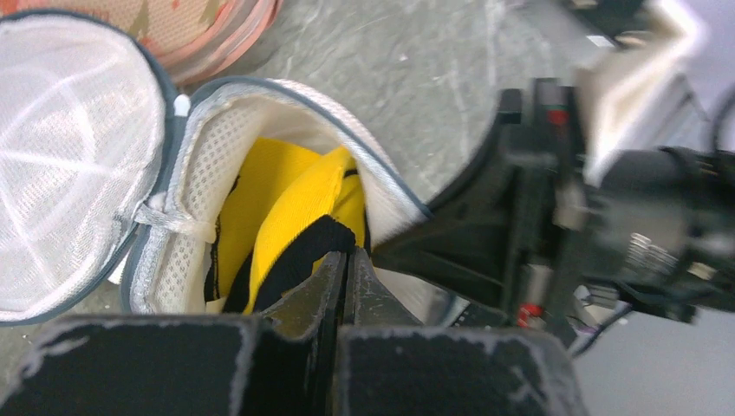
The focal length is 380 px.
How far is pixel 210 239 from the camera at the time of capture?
0.19m

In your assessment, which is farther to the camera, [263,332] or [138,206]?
[138,206]

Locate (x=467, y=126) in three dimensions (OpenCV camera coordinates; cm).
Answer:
(9.6, -8.0, 35.3)

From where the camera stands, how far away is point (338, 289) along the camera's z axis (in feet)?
0.32

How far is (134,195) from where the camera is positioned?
16.3cm

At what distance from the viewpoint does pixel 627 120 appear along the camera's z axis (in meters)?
0.11

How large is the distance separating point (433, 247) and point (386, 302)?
0.11 m

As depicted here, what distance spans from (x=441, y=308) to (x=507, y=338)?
318 millimetres

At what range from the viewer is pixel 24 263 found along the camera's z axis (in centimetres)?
16.1

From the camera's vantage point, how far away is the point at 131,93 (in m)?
0.17

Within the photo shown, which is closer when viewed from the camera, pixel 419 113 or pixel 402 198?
pixel 402 198

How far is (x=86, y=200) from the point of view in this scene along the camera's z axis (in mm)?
160

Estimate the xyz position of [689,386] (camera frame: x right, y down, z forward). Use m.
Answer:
(0.411, 0.224, 0.472)

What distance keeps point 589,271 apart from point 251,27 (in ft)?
0.82

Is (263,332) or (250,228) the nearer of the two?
(263,332)

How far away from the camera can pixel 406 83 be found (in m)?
0.33

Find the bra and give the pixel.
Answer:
[299,195]

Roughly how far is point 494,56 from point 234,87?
0.928 feet
